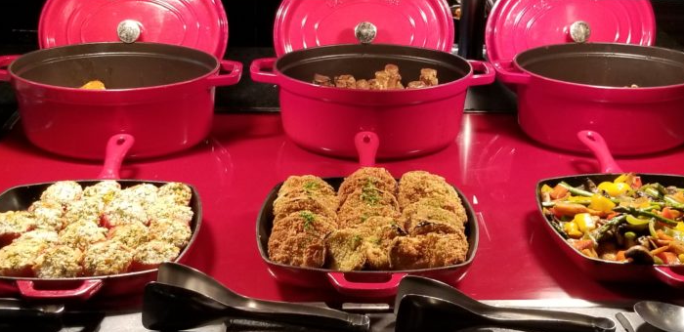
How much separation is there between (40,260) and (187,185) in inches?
11.9

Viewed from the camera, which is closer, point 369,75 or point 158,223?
point 158,223

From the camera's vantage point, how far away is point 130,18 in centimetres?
203

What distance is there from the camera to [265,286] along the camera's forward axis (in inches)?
53.3

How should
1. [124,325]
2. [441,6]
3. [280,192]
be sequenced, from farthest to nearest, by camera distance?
[441,6]
[280,192]
[124,325]

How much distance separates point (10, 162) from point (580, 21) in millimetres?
1294

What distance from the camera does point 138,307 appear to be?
129 centimetres

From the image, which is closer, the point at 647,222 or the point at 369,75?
the point at 647,222

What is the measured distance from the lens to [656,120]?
170cm

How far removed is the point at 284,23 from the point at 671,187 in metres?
0.99

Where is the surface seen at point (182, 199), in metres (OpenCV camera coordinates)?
(-0.27, 0.06, 1.48)

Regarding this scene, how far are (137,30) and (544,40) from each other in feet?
3.13

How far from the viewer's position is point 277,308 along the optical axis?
123cm

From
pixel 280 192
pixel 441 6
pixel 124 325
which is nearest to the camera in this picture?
pixel 124 325

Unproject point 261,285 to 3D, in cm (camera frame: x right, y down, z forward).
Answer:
(-12, 18, 136)

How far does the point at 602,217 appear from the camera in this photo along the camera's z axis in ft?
4.59

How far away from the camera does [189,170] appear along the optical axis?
173 cm

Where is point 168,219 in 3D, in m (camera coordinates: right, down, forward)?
(-0.27, 0.08, 1.40)

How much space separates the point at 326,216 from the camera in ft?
4.61

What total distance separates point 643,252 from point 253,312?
586mm

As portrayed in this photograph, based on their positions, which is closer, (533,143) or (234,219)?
(234,219)

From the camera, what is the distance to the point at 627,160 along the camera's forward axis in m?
1.75

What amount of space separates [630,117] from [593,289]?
0.50 metres
